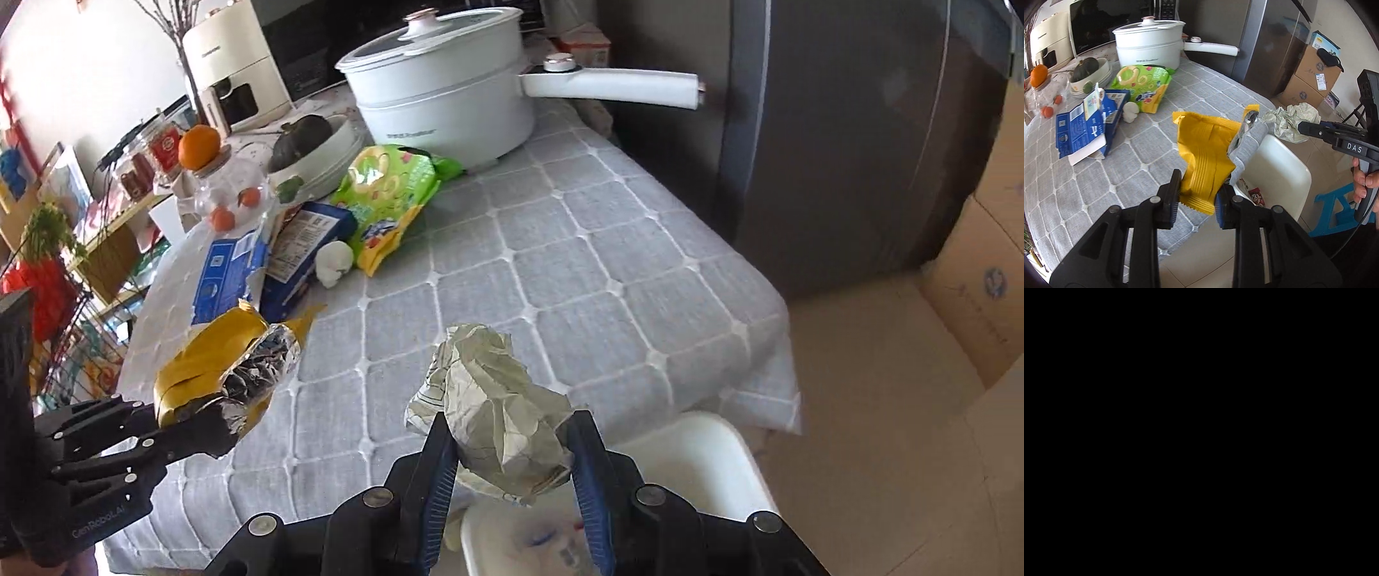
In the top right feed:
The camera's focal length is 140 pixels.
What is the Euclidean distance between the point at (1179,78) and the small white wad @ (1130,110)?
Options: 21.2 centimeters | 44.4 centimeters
21.2 centimeters

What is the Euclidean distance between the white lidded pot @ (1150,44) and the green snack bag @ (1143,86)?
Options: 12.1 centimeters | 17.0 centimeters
12.1 centimeters

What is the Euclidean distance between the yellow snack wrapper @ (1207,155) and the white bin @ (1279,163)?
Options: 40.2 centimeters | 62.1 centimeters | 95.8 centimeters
40.2 centimeters

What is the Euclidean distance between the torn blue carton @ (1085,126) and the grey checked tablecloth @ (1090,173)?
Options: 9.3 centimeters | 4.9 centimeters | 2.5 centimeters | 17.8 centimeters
9.3 centimeters

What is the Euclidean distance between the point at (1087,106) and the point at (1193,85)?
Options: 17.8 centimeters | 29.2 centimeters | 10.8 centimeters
29.2 centimeters

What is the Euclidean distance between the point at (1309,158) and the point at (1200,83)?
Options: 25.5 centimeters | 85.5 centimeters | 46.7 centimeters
85.5 centimeters

